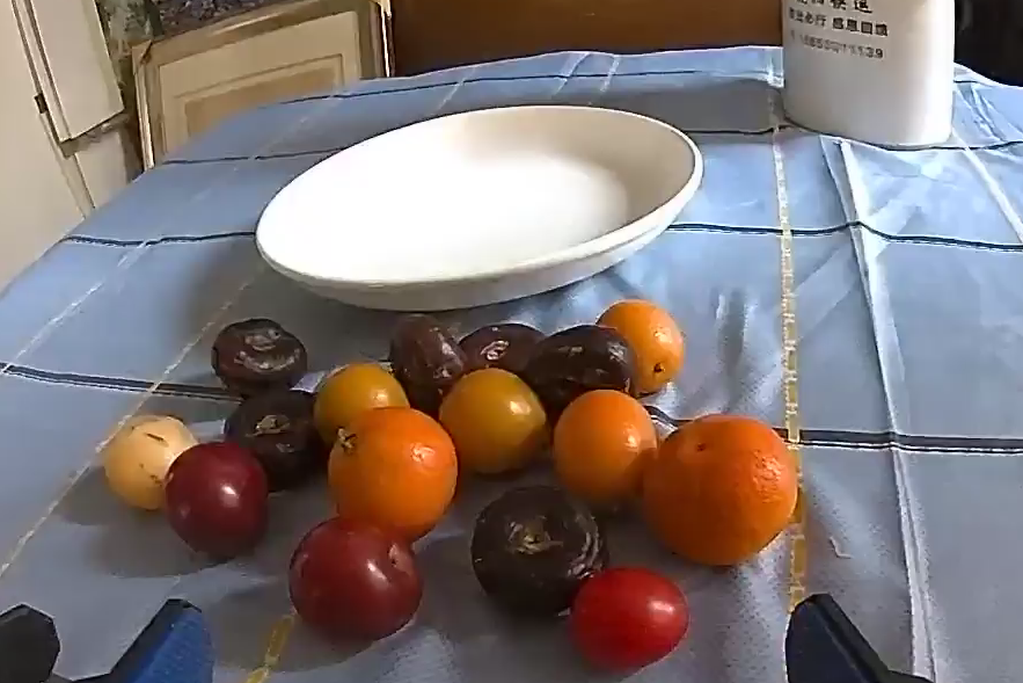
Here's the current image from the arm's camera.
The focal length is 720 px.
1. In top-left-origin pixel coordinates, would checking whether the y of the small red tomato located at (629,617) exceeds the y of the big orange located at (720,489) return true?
Yes
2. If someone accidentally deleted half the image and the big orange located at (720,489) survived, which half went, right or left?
Left
